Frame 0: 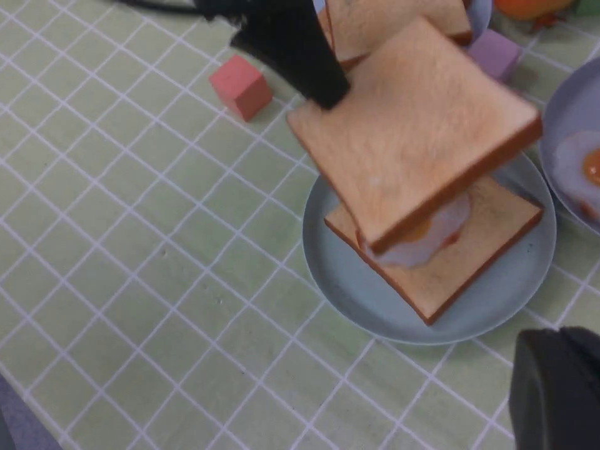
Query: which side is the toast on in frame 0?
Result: right
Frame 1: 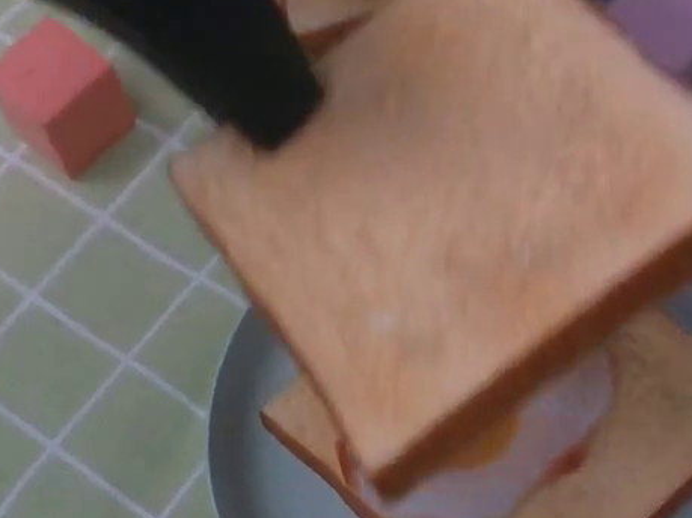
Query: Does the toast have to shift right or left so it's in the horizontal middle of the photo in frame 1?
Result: left
